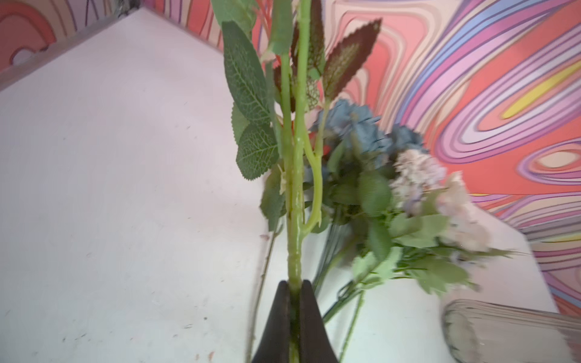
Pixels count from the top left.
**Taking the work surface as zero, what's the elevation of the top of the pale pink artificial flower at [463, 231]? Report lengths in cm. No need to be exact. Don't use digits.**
sixteen centimetres

